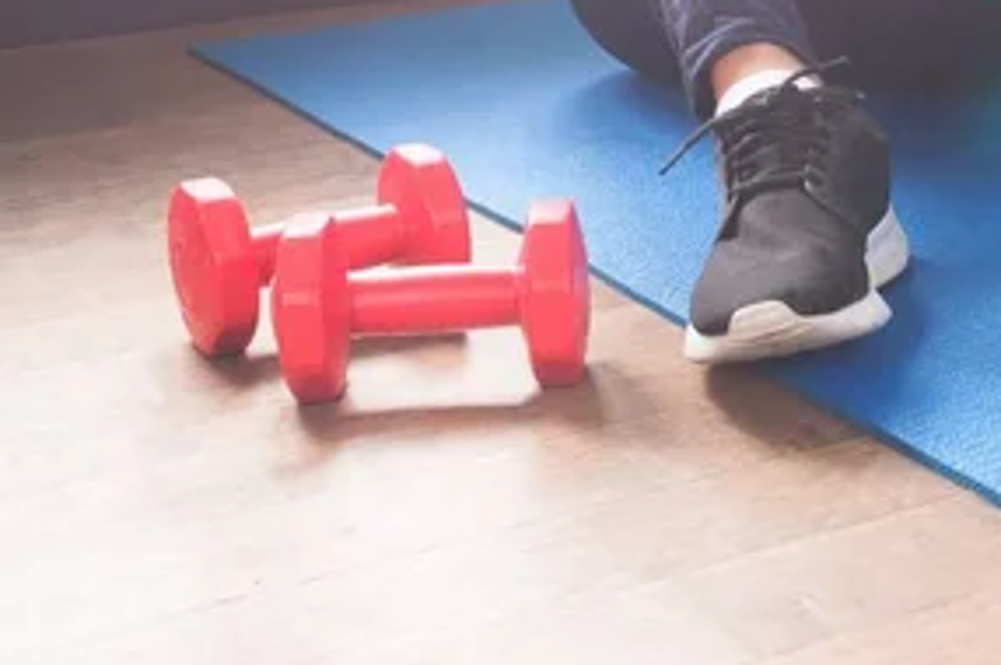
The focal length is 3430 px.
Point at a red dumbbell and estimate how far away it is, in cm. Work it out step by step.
Location: (428, 302)
Endpoints: (274, 313), (589, 288)
Apparent size = sqrt((589 - 274)**2 + (313 - 288)**2) = 316 px
Actual size ~ 18.0 cm
Depth = focal length * actual size / apparent size = 3430 * 18.0 / 316 = 195.4 cm
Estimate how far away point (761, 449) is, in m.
1.877
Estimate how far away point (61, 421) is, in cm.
195.3
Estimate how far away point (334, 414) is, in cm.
195.0
